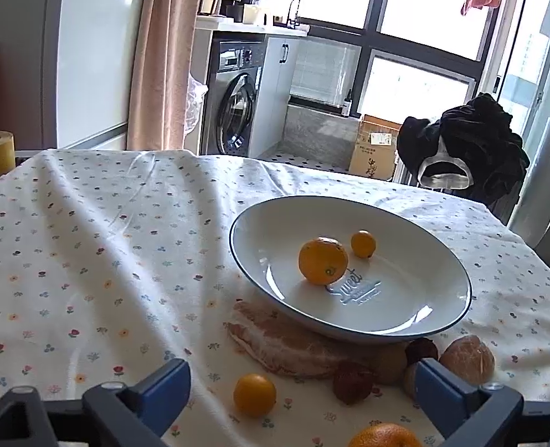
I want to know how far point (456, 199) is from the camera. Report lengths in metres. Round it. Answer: Roughly 0.63 m.
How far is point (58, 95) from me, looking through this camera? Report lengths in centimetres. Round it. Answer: Roughly 89 cm.
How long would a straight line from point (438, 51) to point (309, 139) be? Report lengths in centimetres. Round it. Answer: Roughly 115 cm.
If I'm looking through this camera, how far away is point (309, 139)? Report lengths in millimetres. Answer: Roughly 3011 mm.
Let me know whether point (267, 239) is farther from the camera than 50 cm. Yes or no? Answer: No.
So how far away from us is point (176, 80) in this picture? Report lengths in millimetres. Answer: Roughly 1297 mm.
